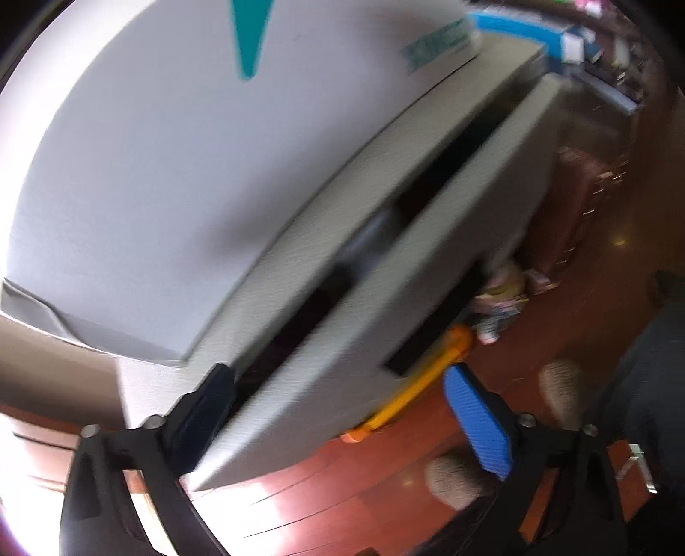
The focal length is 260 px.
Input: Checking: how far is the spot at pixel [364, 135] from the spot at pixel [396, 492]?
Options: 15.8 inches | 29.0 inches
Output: 29.0 inches
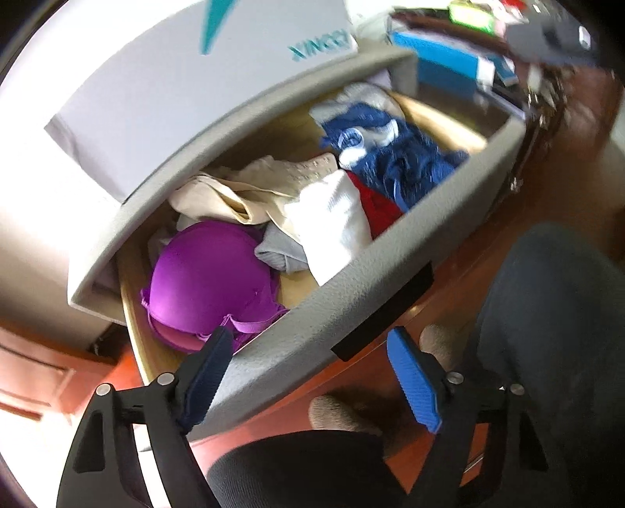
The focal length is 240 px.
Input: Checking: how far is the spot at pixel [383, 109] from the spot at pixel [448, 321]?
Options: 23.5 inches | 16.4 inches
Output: 23.5 inches
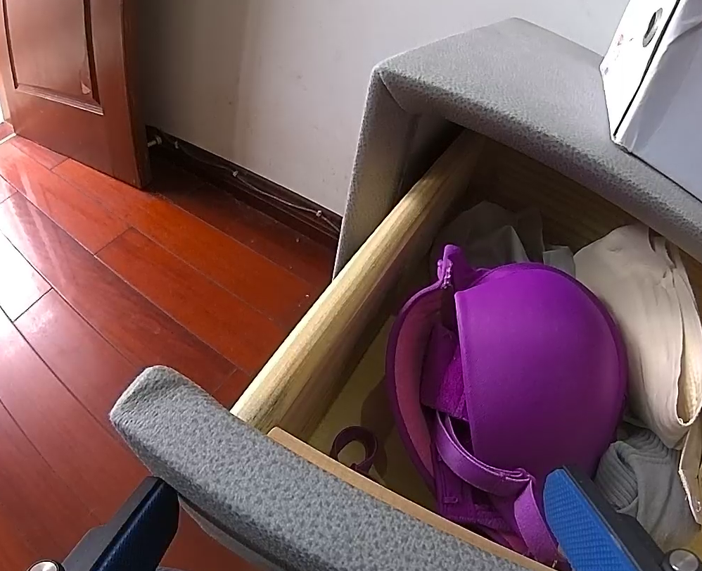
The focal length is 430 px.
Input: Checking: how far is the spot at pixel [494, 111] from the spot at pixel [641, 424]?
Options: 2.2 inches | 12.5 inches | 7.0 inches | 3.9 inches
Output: 7.0 inches
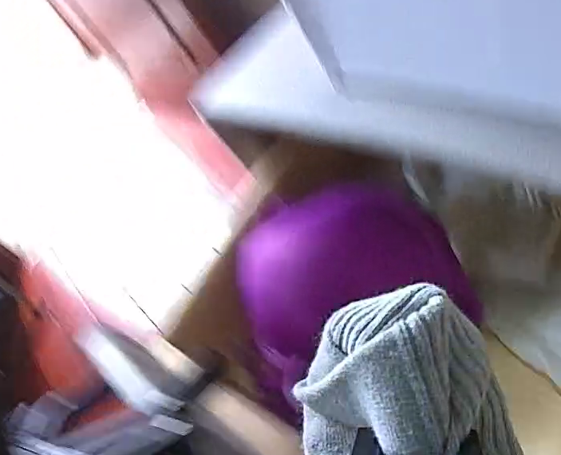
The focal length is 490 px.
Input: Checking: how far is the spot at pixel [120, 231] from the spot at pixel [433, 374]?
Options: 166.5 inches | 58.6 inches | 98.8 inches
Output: 58.6 inches
